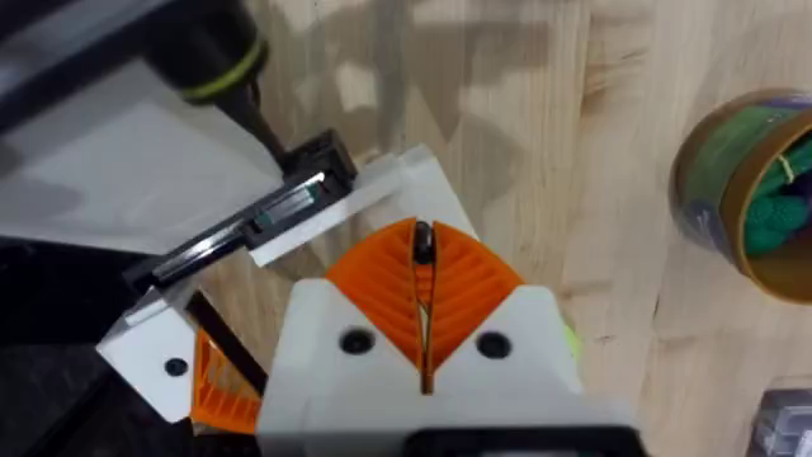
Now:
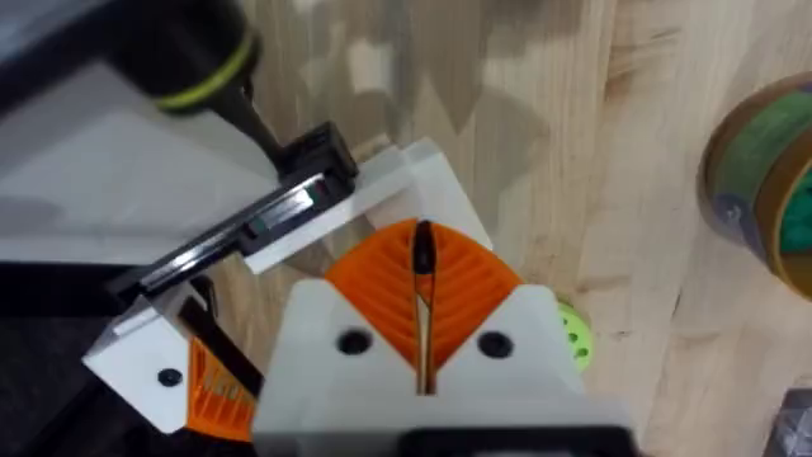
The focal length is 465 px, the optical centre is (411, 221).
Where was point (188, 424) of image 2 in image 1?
[191, 414]
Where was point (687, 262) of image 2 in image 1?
[663, 267]
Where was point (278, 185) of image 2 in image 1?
[282, 184]
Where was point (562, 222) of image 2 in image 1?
[545, 230]
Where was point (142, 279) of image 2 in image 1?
[155, 270]
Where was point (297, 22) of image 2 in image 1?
[296, 43]
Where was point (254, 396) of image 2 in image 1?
[257, 393]
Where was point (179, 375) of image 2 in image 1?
[185, 364]
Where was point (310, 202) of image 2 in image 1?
[311, 200]
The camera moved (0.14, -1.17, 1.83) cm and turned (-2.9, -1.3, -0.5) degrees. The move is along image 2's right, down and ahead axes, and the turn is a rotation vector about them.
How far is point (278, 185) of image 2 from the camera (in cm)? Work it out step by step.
In image 1: (282, 184)
Lens distortion: small
With the camera's turn undone = (282, 184) rotated by (2.9, 1.3, 0.5) degrees = (293, 159)
Shift in y = 159 - 185 = -26 px
Pixels from centre = 159 - 221 = -62 px
Depth = (focal length × move down - pixels from centre × move ahead) / shift = (465 × (-1.17) - (-62) × 1.83) / (-26) = (-544.05 - (-113.46)) / (-26) = -430.59 / (-26) = 16.6 cm
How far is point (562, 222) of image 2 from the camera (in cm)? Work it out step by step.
In image 1: (545, 230)
Lens distortion: small
With the camera's turn undone = (545, 230) rotated by (2.9, 1.3, 0.5) degrees = (557, 208)
Shift in y = 208 - 222 = -14 px
Pixels from centre = 208 - 221 = -13 px
Depth = (focal length × move down - pixels from centre × move ahead) / shift = (465 × (-1.17) - (-13) × 1.83) / (-14) = (-544.05 - (-23.79)) / (-14) = -520.26 / (-14) = 37.2 cm
